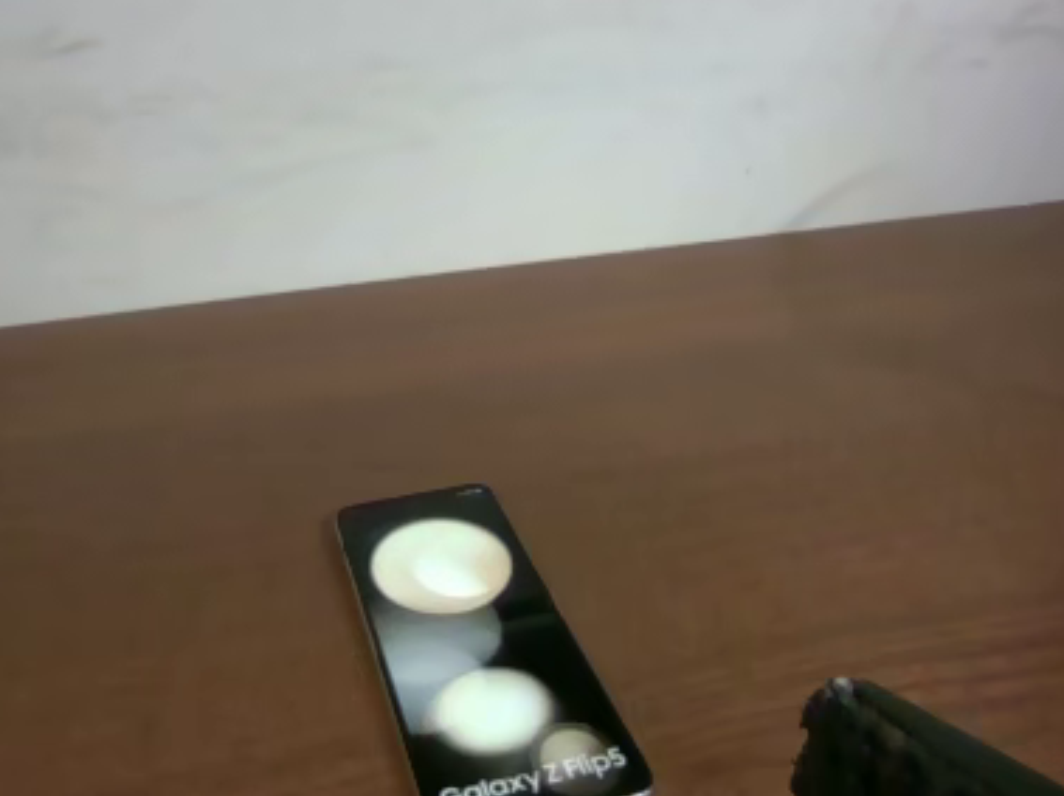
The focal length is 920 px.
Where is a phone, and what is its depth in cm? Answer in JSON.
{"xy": [524, 752], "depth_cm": 28.8}
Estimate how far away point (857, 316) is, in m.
0.56
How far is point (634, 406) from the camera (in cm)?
47.9
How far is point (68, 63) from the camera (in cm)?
53.2
